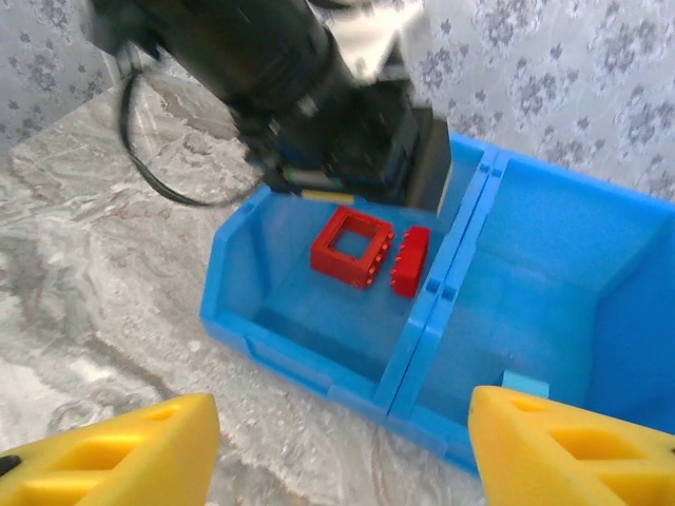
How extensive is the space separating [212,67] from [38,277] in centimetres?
33.7

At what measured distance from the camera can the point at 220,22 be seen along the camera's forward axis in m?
0.142

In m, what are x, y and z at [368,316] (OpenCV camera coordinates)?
(0.027, 0.057, 0.370)

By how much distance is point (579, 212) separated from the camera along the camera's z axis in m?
0.353

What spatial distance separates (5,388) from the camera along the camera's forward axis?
31.6cm

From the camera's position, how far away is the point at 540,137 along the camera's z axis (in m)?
0.483

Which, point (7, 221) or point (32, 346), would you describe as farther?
point (7, 221)

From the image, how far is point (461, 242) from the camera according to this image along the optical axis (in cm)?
28.6

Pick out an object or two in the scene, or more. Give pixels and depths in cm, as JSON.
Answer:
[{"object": "divider", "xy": [424, 315], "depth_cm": 24.8}]

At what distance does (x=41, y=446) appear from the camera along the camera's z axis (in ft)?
0.223

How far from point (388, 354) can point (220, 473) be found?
15.5 cm

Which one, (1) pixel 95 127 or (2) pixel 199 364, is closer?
(2) pixel 199 364

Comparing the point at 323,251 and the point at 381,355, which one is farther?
the point at 323,251

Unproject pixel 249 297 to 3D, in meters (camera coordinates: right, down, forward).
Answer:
(-0.075, 0.037, 0.345)

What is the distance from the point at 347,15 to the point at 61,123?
47.2 cm

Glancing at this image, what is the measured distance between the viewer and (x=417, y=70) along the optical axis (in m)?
0.488

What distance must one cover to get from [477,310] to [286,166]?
242 mm

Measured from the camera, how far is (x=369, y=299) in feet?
1.251
